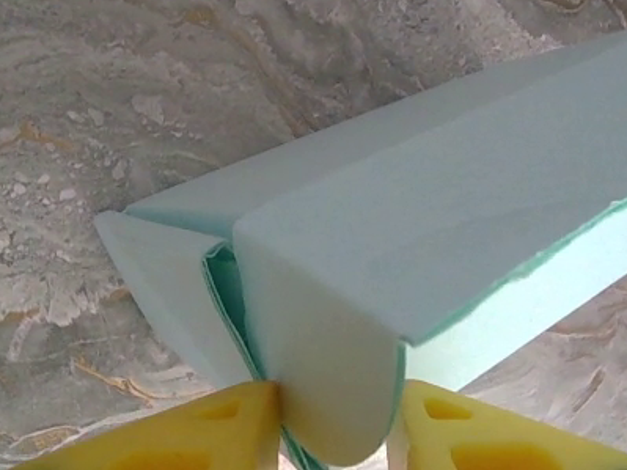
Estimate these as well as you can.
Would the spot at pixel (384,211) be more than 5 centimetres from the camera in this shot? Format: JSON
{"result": true}

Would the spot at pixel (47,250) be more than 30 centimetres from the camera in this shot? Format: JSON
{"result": false}

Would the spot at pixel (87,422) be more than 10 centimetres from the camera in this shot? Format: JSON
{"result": true}

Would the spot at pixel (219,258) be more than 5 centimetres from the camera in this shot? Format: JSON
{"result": true}

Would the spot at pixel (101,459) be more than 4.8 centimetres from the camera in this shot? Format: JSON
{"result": true}

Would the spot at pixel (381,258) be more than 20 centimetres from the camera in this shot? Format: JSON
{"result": false}

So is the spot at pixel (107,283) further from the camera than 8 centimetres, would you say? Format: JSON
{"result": true}

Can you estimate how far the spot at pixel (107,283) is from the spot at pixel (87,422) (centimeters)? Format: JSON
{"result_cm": 4.0}

